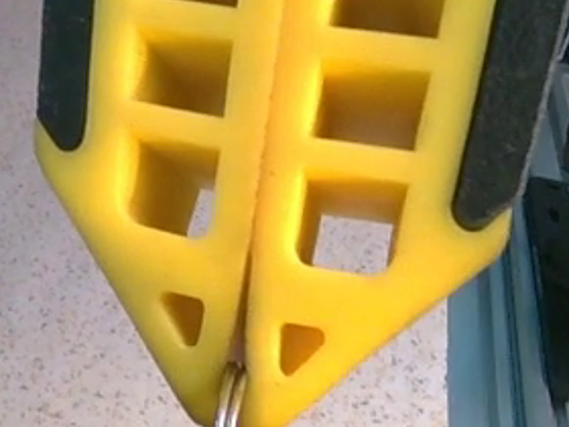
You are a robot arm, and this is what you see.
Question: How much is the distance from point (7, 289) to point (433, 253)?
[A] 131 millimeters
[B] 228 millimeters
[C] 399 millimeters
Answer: C

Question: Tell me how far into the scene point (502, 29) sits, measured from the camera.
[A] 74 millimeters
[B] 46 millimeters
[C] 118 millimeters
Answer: A

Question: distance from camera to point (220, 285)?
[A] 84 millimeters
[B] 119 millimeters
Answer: A

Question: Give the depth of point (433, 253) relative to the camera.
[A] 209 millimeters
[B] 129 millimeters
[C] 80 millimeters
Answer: C

